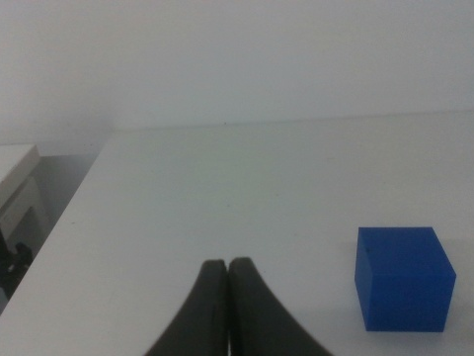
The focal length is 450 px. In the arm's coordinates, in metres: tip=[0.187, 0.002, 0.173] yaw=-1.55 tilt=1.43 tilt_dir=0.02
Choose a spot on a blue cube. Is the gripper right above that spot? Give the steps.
Blue cube: pixel (403, 279)
Going straight down, the gripper lands: below the picture
Error right in the picture ≈ 0.105 m
Error up in the picture ≈ 0.124 m
Picture right, in the arm's axes = (cos(yaw), sin(yaw)) = (cos(-1.55), sin(-1.55)) = (0.021, -1.000)
Picture up, in the arm's axes = (-sin(yaw), cos(yaw)) = (1.000, 0.021)
Move = error right × picture right + error up × picture up = 0.105 × (0.021, -1.000) + 0.124 × (1.000, 0.021) = (0.126, -0.102) m
Goal = tip + move = (0.187, 0.002) + (0.126, -0.102) = (0.313, -0.100) m
Distance to move = √(0.126² + (-0.102)²) = 0.162 m
Lined up (within 0.02 m)? 0.162 ≥ 0.02, so no
